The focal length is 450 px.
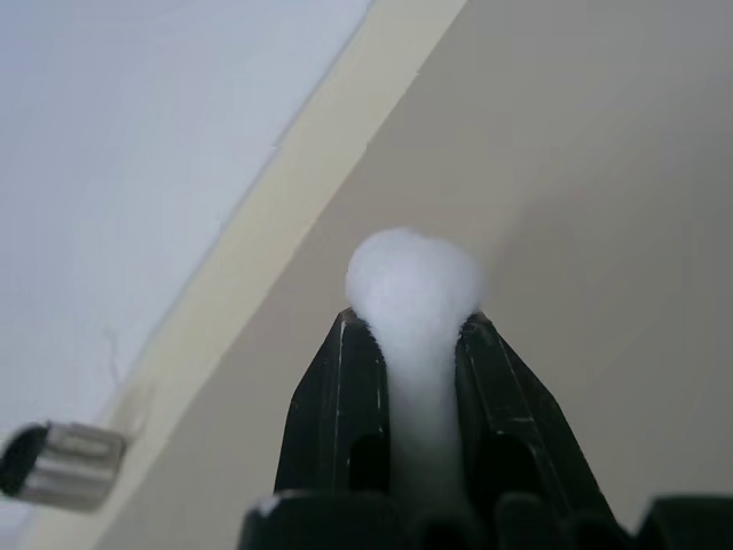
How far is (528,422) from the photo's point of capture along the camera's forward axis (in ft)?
0.204

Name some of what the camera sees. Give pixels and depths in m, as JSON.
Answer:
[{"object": "white plush charm", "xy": [412, 276], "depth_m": 0.076}]

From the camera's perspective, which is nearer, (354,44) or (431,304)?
(431,304)

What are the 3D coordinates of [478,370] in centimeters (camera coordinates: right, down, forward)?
(1.7, 1.4, 6.8)

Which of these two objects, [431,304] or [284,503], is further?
[431,304]

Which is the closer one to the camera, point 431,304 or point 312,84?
point 431,304

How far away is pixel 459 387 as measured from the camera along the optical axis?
7.0 cm

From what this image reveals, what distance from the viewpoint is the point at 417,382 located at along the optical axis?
0.230 ft

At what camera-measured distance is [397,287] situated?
7.5 cm

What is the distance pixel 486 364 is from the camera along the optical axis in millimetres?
70

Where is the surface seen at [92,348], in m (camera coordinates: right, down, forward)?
(-0.371, 0.097, 0.606)

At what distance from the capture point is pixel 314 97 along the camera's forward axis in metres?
0.487

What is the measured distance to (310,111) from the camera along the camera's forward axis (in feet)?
1.572

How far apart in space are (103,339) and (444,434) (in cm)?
64.8

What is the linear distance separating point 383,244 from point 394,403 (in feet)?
0.101

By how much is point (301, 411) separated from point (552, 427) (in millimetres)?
35

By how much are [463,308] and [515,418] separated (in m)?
0.022

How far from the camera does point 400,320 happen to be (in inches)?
2.89
